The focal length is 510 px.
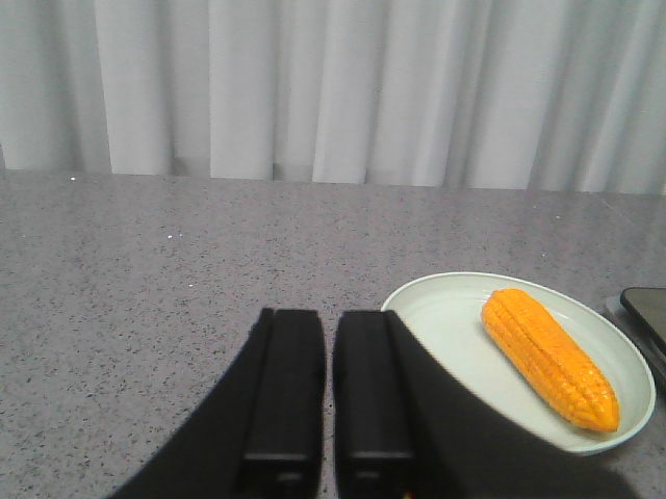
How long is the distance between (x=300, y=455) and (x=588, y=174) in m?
0.780

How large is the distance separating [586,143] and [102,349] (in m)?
0.656

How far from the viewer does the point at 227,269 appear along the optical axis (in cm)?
51.1

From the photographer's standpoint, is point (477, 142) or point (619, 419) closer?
point (619, 419)

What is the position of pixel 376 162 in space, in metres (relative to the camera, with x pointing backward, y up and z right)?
(-0.728, 0.091, 0.060)

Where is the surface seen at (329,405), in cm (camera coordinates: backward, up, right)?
(-35.0, -12.3, -0.3)

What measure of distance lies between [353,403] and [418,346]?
18mm

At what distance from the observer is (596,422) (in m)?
0.324

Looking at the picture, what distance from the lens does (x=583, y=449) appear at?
0.307 metres

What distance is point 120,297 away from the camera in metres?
0.458

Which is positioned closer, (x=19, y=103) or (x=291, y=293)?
(x=291, y=293)

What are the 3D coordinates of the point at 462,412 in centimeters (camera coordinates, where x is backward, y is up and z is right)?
(-7.4, -2.7, 1.8)

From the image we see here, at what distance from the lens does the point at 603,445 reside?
12.05 inches

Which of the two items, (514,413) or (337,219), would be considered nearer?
(514,413)

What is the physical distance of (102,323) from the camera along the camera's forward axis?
42.5 centimetres

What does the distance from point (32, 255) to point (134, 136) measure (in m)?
0.233

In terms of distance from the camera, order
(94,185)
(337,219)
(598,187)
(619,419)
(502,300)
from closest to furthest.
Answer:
(619,419) → (502,300) → (337,219) → (94,185) → (598,187)

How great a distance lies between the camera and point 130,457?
0.312 metres

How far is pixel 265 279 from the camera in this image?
49.9 centimetres

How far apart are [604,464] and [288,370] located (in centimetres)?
32.1

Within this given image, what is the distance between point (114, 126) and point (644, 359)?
0.641 metres

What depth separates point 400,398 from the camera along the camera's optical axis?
3.39 inches

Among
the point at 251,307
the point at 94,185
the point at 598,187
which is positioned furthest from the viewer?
the point at 598,187
